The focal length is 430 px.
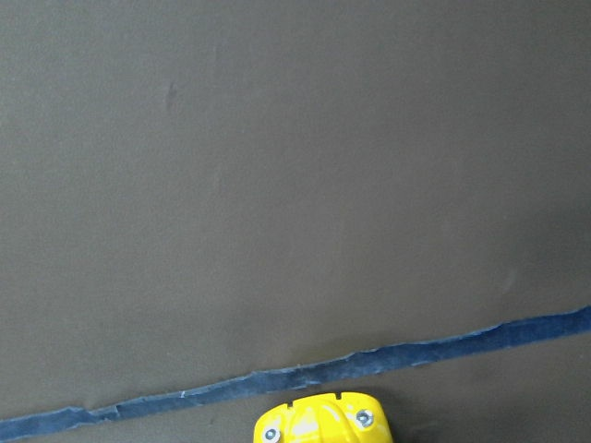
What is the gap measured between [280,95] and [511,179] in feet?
0.27

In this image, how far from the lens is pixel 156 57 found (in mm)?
142

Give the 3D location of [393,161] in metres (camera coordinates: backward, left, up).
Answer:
(-0.145, -0.033, 0.021)

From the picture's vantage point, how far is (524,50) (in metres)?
0.14

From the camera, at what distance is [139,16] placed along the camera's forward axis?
0.14 metres

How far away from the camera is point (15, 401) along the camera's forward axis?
0.16 meters

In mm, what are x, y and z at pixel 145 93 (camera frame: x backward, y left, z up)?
(-144, 50, 44)

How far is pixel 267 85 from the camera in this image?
0.14 metres

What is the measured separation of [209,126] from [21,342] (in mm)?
107

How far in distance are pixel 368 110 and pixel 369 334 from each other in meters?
0.08

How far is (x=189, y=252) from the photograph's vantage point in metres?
0.15

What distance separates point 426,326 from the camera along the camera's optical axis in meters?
0.15

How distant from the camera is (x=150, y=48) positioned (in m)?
0.14

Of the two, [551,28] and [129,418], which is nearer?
[551,28]

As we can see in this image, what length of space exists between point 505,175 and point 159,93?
0.391ft

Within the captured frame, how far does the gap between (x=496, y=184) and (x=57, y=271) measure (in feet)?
0.52

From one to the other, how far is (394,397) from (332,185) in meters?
0.08

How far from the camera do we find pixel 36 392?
0.16m

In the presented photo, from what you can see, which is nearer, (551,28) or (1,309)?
(551,28)

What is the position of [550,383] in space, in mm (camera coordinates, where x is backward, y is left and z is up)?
(-155, -93, -58)
